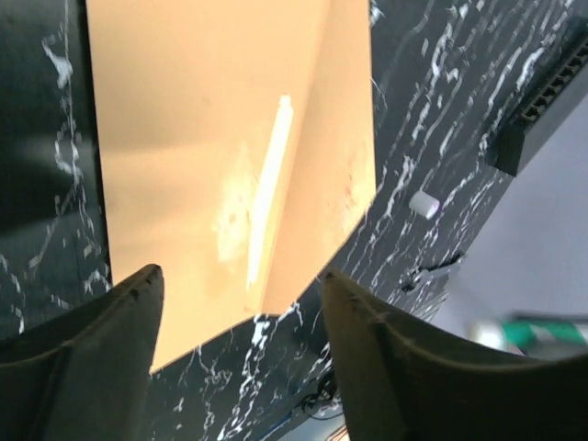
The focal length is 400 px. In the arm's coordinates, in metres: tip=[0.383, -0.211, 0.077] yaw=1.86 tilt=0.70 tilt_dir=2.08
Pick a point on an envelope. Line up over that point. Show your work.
Envelope: pixel (231, 80)
Where the gripper would land: (165, 201)
Gap right in the image ≈ 0.039 m
Gap up in the image ≈ 0.046 m
Image right, in the arm's axes = (cos(yaw), sin(yaw)) = (cos(1.86), sin(1.86)) = (-0.285, 0.958)
Image up, in the arm's axes = (-sin(yaw), cos(yaw)) = (-0.958, -0.285)
Move = gap right × image right + gap up × image up = 0.039 × (-0.285, 0.958) + 0.046 × (-0.958, -0.285) = (-0.055, 0.024) m
New position = tip + move = (0.383, -0.211) + (-0.055, 0.024) = (0.328, -0.187) m
Length of the move = √((-0.055)² + 0.024²) = 0.060 m
Lined up already (within 0.02 m)? 0.060 ≥ 0.02, so no
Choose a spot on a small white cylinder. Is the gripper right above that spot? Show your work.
Small white cylinder: pixel (424, 202)
Where the gripper would land: (165, 201)
Gap right in the image ≈ 0.256 m
Gap up in the image ≈ -0.124 m
Image right, in the arm's axes = (cos(yaw), sin(yaw)) = (cos(1.86), sin(1.86)) = (-0.285, 0.958)
Image up, in the arm's axes = (-sin(yaw), cos(yaw)) = (-0.958, -0.285)
Move = gap right × image right + gap up × image up = 0.256 × (-0.285, 0.958) + (-0.124) × (-0.958, -0.285) = (0.046, 0.281) m
New position = tip + move = (0.383, -0.211) + (0.046, 0.281) = (0.429, 0.070) m
Length of the move = √(0.046² + 0.281²) = 0.285 m
Lined up (within 0.02 m)? 0.285 ≥ 0.02, so no
